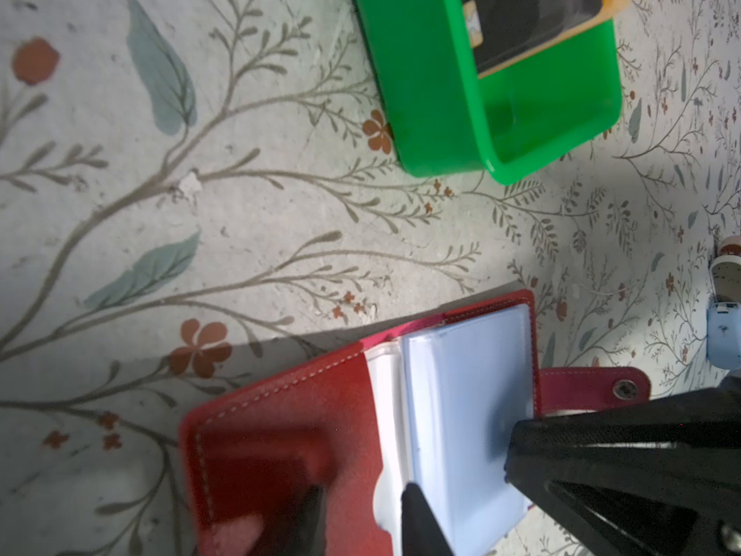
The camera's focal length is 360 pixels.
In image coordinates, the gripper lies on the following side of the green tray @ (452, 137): left.
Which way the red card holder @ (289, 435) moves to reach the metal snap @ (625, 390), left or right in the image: right.
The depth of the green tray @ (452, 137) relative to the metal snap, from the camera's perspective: closer.
